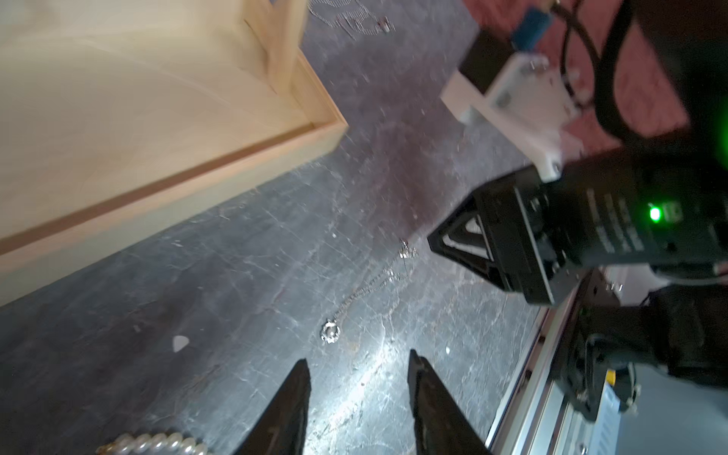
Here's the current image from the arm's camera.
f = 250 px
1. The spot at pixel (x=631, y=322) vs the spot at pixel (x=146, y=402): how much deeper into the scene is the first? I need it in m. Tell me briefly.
Estimated 0.131 m.
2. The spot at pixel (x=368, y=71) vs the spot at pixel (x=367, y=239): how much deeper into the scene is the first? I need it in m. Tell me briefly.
Estimated 0.064 m.
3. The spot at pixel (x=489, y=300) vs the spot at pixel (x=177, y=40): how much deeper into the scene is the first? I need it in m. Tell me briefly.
Estimated 0.077 m.
